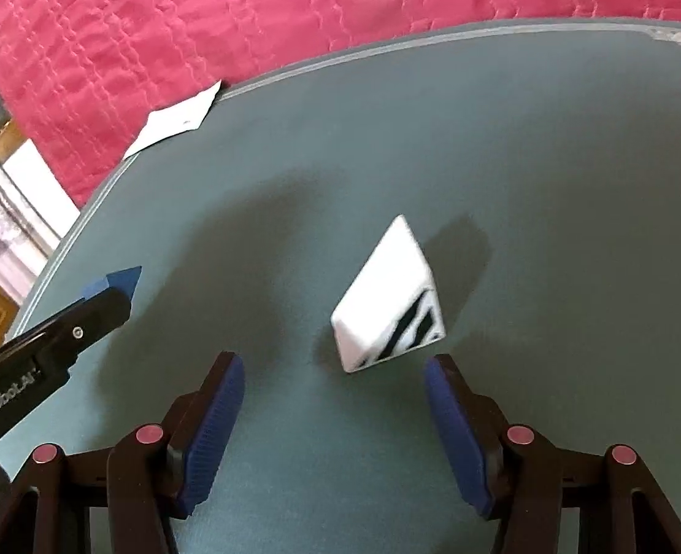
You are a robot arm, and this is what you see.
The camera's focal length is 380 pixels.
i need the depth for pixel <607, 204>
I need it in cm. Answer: 14 centimetres
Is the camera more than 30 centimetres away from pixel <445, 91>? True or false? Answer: False
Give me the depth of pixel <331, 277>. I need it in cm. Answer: 18 centimetres
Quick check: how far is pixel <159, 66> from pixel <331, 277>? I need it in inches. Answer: 19 inches
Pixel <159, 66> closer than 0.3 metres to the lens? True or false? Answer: False
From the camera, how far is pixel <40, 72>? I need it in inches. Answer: 18 inches
